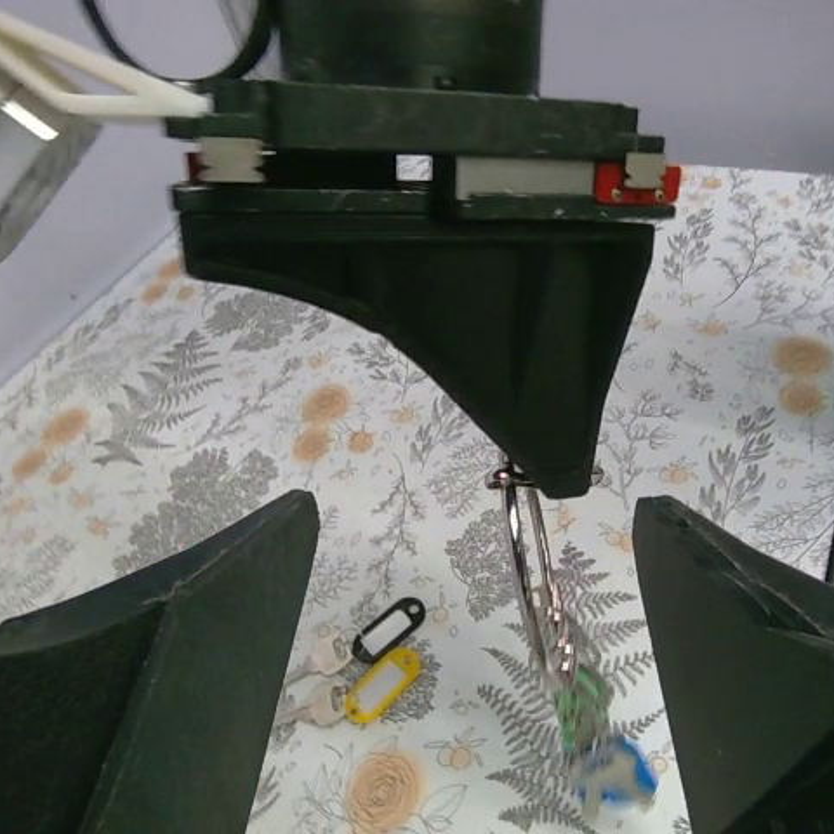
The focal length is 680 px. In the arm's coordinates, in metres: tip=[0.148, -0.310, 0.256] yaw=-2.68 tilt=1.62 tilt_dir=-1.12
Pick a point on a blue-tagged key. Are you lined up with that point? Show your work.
Blue-tagged key: pixel (621, 789)
Spot straight below the gripper: (562, 802)
Gap right in the picture ≈ 0.029 m
Gap up in the picture ≈ -0.001 m
Picture right, in the arm's axes = (cos(yaw), sin(yaw)) = (cos(-2.68), sin(-2.68)) = (-0.895, -0.445)
Picture up, in the arm's axes = (-sin(yaw), cos(yaw)) = (0.445, -0.895)
Move = gap right * picture right + gap up * picture up = 0.029 * (-0.895, -0.445) + (-0.001) * (0.445, -0.895) = (-0.026, -0.012) m
New position = tip + move = (0.148, -0.310) + (-0.026, -0.012) = (0.122, -0.322) m
Length of the move = sqrt((-0.026)^2 + (-0.012)^2) = 0.029 m
Lined up (within 0.02 m)? 0.029 >= 0.02, so no
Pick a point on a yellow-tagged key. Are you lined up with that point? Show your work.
Yellow-tagged key: pixel (393, 673)
Spot straight below the gripper: (562, 802)
Gap right in the picture ≈ -0.090 m
Gap up in the picture ≈ 0.069 m
Picture right, in the arm's axes = (cos(yaw), sin(yaw)) = (cos(-2.68), sin(-2.68)) = (-0.895, -0.445)
Picture up, in the arm's axes = (-sin(yaw), cos(yaw)) = (0.445, -0.895)
Move = gap right * picture right + gap up * picture up = -0.090 * (-0.895, -0.445) + 0.069 * (0.445, -0.895) = (0.111, -0.022) m
New position = tip + move = (0.148, -0.310) + (0.111, -0.022) = (0.259, -0.332) m
Length of the move = sqrt(0.111^2 + (-0.022)^2) = 0.113 m
Lined up (within 0.02 m)? 0.113 >= 0.02, so no
